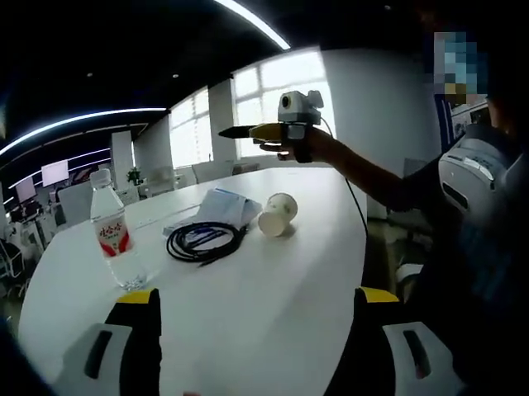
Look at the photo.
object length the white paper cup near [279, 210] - 10 cm
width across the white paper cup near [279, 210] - 6 cm
